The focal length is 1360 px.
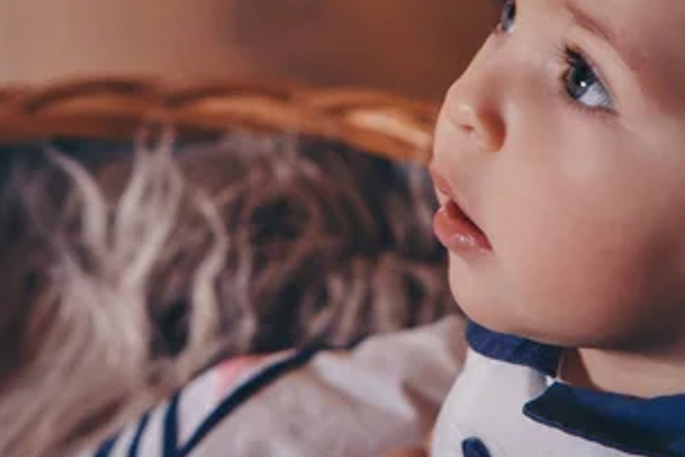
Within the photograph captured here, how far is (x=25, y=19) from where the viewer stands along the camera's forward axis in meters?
1.52

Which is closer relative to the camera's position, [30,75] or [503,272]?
[503,272]

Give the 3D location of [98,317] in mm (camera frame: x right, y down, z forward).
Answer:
(-163, 59, 918)

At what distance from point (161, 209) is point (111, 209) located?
36 millimetres

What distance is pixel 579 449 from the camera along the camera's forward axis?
59 centimetres

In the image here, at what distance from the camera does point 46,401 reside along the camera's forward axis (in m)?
0.88

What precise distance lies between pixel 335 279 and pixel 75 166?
198mm

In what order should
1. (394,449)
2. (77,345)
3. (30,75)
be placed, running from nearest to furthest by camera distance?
(394,449), (77,345), (30,75)

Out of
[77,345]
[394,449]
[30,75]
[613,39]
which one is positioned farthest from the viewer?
[30,75]

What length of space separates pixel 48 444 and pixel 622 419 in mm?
418

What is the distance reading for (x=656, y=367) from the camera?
23.0 inches

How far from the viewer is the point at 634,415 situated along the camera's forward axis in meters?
0.58

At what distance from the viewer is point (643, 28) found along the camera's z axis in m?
0.49

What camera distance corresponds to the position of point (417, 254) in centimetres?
98

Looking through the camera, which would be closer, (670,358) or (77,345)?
(670,358)

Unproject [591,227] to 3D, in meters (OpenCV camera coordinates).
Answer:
(0.09, 0.00, 0.52)

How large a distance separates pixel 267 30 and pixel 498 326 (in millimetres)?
956

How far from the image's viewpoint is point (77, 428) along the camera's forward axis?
88 centimetres

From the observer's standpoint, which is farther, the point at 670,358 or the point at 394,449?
the point at 394,449

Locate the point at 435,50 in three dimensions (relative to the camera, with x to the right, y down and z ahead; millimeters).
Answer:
(97, -186, 1424)

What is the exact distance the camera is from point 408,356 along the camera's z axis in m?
0.83

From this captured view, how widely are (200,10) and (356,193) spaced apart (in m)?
0.60

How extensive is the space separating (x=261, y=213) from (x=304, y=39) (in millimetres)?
536
